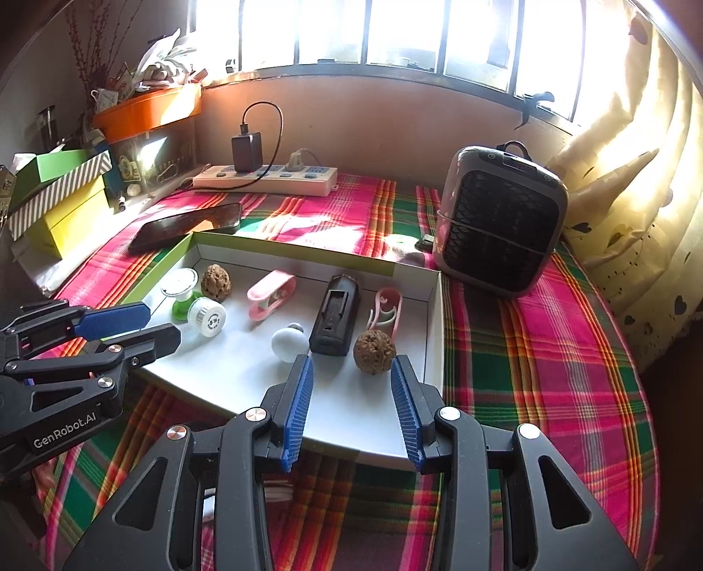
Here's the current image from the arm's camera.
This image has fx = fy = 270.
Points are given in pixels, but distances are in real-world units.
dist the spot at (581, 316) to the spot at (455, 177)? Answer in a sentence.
The vector from the spot at (581, 316) to the spot at (455, 177) has a length of 9.0 inches.

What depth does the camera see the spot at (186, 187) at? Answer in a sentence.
The camera sees the spot at (186, 187) at a depth of 16.8 inches.

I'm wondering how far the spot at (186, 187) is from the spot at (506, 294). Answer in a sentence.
The Euclidean distance from the spot at (506, 294) to the spot at (186, 187) measures 21.6 inches.

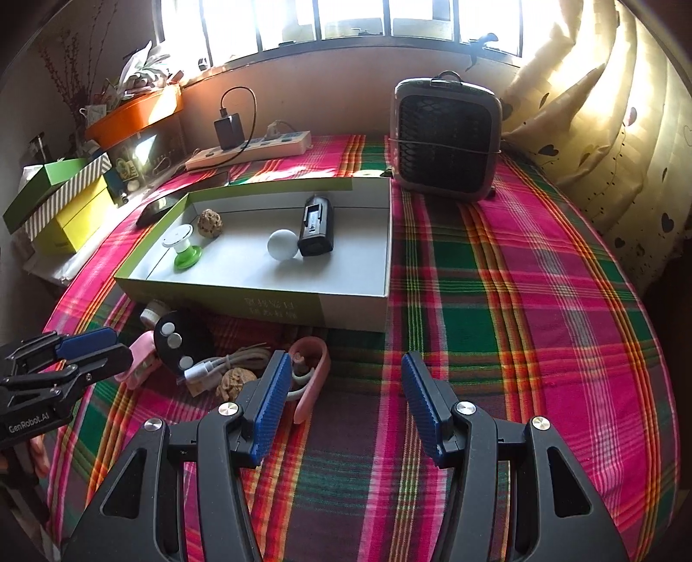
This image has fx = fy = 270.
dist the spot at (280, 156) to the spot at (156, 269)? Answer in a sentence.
The vector from the spot at (280, 156) to the spot at (156, 269) has a length of 11.3 inches.

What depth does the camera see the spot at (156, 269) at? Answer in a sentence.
The camera sees the spot at (156, 269) at a depth of 9.0 inches.

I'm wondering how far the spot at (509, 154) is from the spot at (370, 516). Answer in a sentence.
The Euclidean distance from the spot at (370, 516) to the spot at (509, 154) measures 23.0 inches.

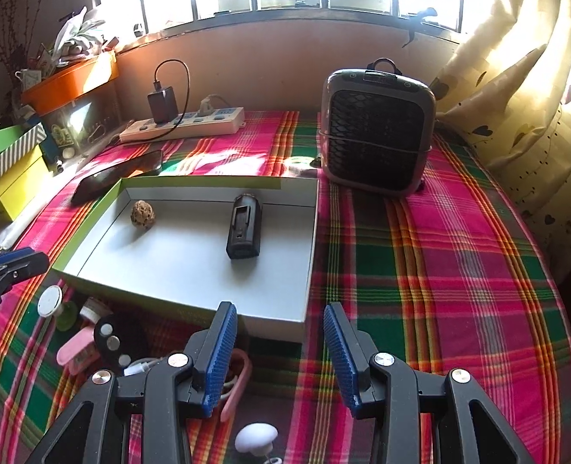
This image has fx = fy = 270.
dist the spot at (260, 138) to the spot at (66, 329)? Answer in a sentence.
The vector from the spot at (260, 138) to the spot at (66, 329) has a length of 14.7 inches.

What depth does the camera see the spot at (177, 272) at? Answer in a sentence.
The camera sees the spot at (177, 272) at a depth of 8.6 inches.

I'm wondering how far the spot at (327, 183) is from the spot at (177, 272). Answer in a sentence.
The Euclidean distance from the spot at (177, 272) to the spot at (327, 183) measures 7.5 inches.

